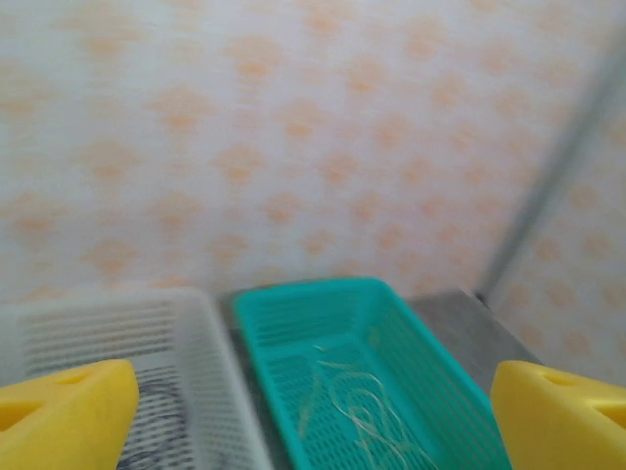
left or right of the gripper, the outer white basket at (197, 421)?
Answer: Left.
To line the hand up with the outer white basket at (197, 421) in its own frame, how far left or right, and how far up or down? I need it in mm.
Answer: Left by 139 mm, down by 329 mm.
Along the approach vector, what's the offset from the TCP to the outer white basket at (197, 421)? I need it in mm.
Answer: 245 mm.
